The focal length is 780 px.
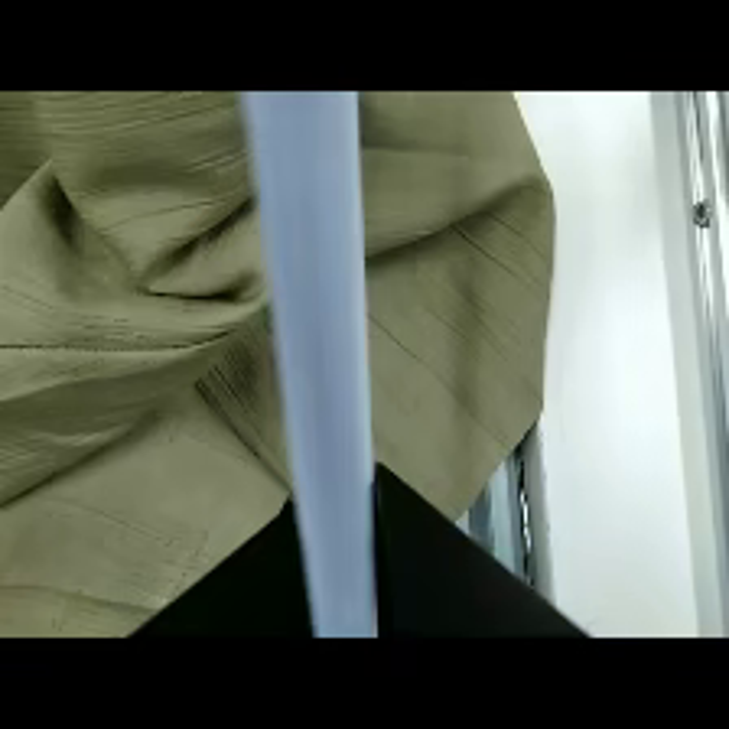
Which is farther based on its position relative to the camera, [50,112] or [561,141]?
[561,141]

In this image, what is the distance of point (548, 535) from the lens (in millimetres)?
292

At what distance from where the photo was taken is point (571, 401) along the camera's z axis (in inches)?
11.54

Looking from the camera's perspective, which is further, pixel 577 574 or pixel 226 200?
pixel 577 574

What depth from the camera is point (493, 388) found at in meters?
0.282

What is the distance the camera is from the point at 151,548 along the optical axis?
234 mm

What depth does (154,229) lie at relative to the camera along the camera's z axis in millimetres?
210

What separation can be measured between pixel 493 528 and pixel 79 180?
0.186m

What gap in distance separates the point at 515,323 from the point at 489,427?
0.039 m

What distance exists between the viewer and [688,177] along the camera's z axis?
0.302m

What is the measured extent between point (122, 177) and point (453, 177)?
11.3 centimetres

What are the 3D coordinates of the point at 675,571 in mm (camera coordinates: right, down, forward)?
(130, 76, 302)

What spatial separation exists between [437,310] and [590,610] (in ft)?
0.417

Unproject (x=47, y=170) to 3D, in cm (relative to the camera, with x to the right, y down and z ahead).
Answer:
(-8.1, -5.7, 21.8)

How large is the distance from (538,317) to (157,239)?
14.3cm

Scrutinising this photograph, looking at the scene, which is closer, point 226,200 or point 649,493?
point 226,200

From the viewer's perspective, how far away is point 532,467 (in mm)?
292

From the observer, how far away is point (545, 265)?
283 mm

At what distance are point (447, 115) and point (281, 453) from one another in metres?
0.126

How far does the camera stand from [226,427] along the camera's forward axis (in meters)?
0.244

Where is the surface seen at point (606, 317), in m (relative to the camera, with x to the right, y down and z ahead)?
(0.102, -0.022, 0.297)
